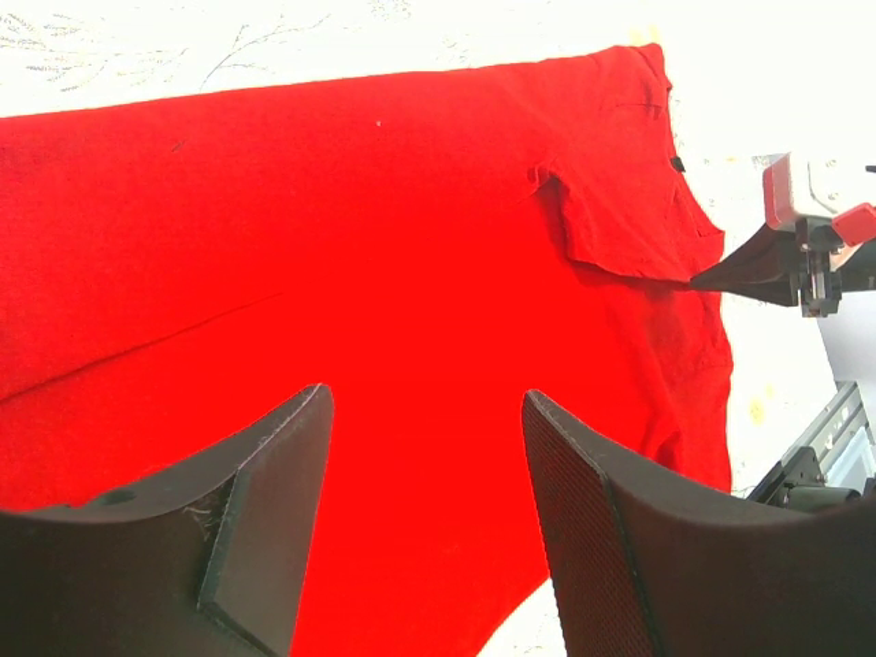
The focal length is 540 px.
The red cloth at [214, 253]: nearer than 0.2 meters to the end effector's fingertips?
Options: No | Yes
Yes
